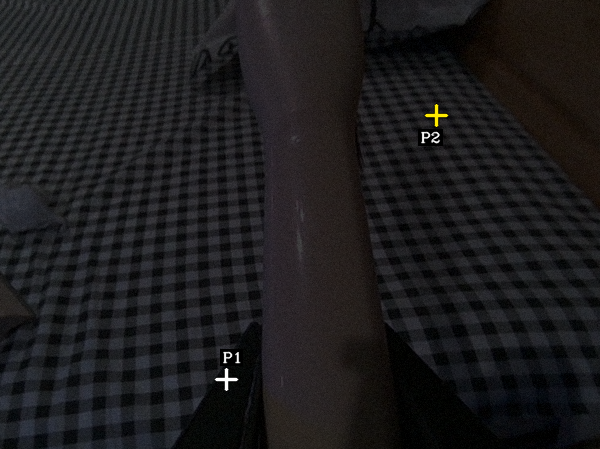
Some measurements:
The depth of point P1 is 78 millimeters.
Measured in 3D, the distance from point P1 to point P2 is 598 millimeters.
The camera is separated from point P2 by 622 millimeters.
